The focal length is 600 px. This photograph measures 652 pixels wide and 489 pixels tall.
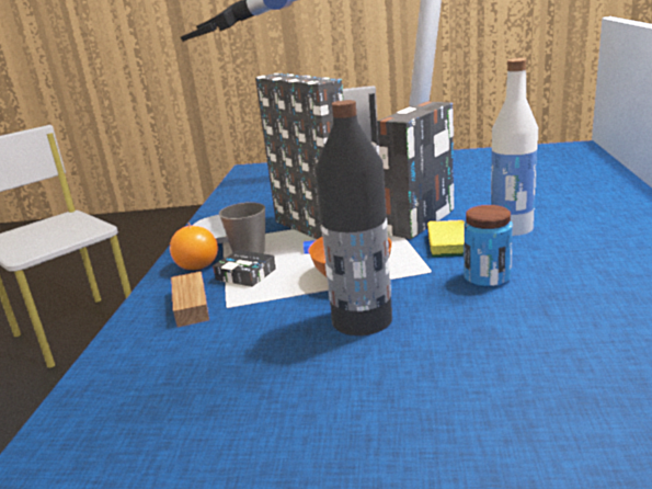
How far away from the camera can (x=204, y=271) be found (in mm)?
1066

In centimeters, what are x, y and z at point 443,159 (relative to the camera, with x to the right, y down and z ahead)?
(22.4, -16.2, 114.0)

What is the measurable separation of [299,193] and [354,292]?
389 millimetres

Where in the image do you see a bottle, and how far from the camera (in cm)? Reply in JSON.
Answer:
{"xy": [515, 152], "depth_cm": 101.6}

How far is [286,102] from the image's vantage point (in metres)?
1.076

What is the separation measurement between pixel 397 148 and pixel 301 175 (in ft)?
0.615

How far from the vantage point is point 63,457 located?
0.658m

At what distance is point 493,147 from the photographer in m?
1.044

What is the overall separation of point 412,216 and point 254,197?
466mm

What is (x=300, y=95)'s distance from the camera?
3.392 feet

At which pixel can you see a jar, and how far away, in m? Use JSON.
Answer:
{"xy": [488, 246], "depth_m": 0.878}

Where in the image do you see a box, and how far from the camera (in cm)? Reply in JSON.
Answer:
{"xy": [296, 143], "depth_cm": 109.2}

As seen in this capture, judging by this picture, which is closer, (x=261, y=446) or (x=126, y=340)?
(x=261, y=446)

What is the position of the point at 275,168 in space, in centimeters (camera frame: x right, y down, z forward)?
(-9.9, -15.1, 118.1)

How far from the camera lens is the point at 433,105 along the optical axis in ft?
3.668

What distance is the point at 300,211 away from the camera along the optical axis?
3.794ft

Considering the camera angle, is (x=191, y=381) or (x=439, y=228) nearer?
(x=191, y=381)

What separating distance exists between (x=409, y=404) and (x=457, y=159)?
978mm

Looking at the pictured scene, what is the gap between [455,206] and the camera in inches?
48.65
